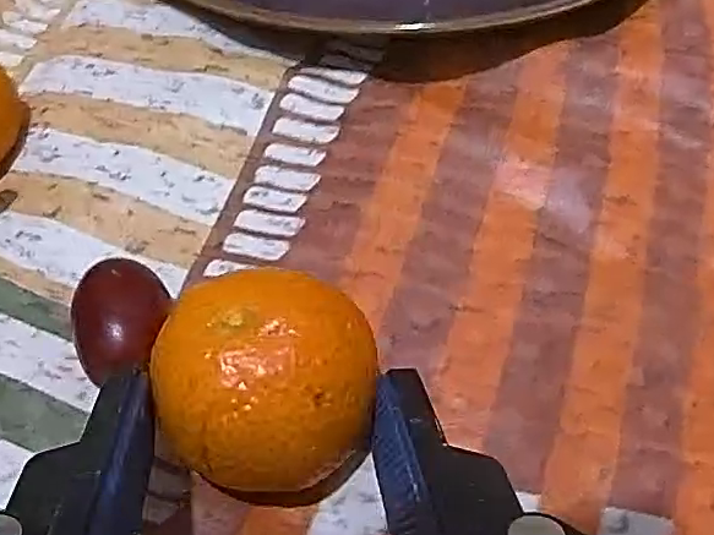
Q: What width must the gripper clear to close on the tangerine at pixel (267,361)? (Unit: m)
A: 0.035 metres
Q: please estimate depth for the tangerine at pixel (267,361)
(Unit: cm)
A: 10.7 centimetres
